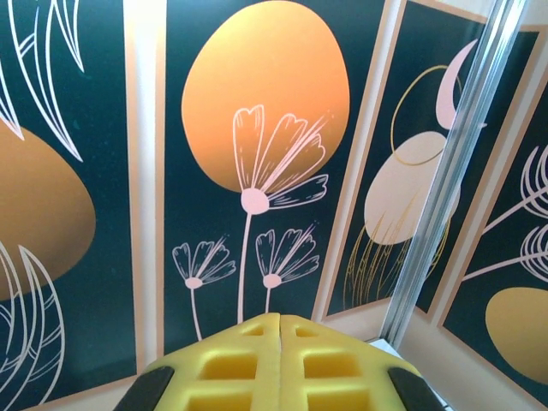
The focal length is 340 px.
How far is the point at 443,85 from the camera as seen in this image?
61.3 cm

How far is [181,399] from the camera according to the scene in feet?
0.18

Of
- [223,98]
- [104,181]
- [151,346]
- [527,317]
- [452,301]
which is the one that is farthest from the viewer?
[452,301]

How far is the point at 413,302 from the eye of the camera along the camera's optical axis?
0.83 m

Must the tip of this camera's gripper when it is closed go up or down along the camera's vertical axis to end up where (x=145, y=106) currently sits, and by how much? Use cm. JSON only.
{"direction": "up", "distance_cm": 15.1}

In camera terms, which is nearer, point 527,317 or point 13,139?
point 13,139

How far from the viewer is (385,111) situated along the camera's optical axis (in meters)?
0.57

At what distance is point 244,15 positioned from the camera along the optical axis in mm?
399

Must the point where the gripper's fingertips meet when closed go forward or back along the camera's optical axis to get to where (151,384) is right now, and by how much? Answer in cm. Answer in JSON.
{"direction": "back", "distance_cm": 3.4}

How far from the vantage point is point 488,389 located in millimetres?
696

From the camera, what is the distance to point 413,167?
671 millimetres

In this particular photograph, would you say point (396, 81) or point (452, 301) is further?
point (452, 301)

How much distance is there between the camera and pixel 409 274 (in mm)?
811

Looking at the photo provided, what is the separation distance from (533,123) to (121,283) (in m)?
0.72

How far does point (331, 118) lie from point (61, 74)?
35.7cm

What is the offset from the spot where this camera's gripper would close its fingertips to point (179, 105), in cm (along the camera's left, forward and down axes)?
(11.4, 31.4, -15.7)

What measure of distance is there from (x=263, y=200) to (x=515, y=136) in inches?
18.75

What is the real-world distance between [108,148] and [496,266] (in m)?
0.71

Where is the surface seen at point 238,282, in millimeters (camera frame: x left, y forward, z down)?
(58, 575, 127)

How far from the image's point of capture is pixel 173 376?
6.2 cm

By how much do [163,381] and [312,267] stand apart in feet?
1.98

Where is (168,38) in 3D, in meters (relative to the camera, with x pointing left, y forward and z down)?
(0.115, 0.372, -0.186)

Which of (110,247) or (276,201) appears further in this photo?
(276,201)

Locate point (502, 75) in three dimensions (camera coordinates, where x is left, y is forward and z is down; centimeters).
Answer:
(-42.2, 61.5, -24.2)

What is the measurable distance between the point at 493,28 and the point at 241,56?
1.590 ft

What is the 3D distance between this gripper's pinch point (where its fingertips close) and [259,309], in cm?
55.7

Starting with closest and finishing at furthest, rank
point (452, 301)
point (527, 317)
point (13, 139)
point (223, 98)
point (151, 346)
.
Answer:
point (13, 139), point (223, 98), point (151, 346), point (527, 317), point (452, 301)
